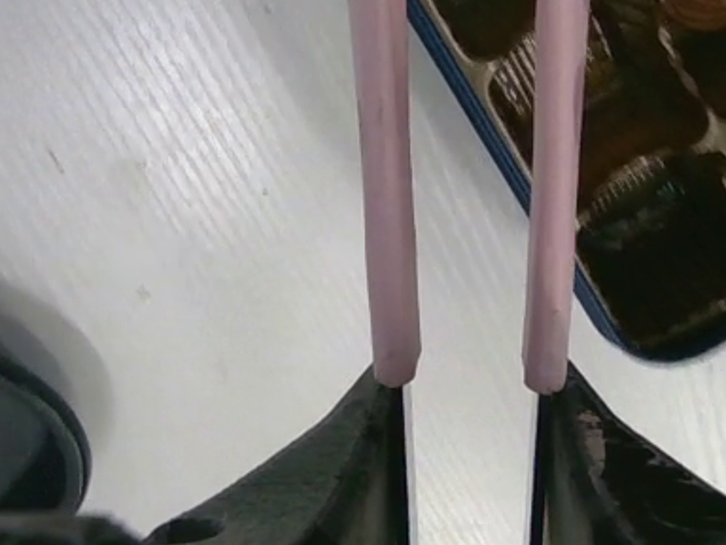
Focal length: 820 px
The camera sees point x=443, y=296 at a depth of 25.1 cm.
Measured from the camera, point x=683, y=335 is 19.8 cm away.
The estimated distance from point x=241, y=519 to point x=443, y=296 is 17.7 cm.
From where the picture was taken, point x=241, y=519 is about 7.8 cm away.
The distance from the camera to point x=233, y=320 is 25.0 cm.
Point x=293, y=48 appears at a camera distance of 21.5 cm.
